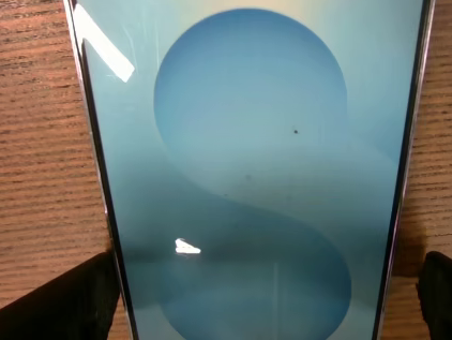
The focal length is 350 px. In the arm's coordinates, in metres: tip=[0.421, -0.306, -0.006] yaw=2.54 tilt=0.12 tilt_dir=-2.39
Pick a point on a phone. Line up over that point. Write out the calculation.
Phone: pixel (252, 52)
Going straight down, the gripper lands at: (269, 270)
Gap right in the picture ≈ -0.005 m
Gap up in the picture ≈ 0.058 m
Picture right, in the arm's axes = (cos(yaw), sin(yaw)) = (cos(2.54), sin(2.54)) = (-0.824, 0.566)
Picture up, in the arm's axes = (-sin(yaw), cos(yaw)) = (-0.566, -0.824)
Move = gap right · picture right + gap up · picture up = -0.005 · (-0.824, 0.566) + 0.058 · (-0.566, -0.824) = (-0.029, -0.051) m
New position = tip + move = (0.421, -0.306) + (-0.029, -0.051) = (0.392, -0.357) m
Distance to move = √((-0.029)² + (-0.051)²) = 0.059 m
Lined up before the move (within 0.02 m)? 0.059 ≥ 0.02, so no
